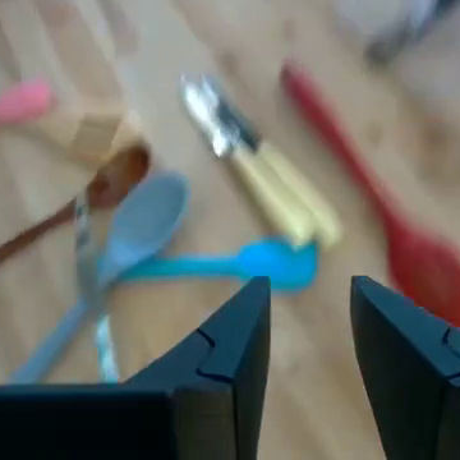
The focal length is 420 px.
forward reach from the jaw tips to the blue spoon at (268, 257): 207 mm
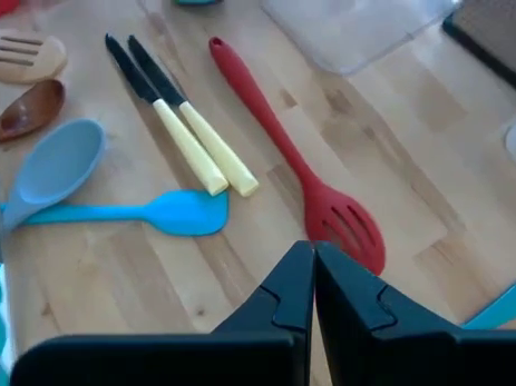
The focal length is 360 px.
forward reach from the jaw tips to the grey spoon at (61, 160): 195 mm
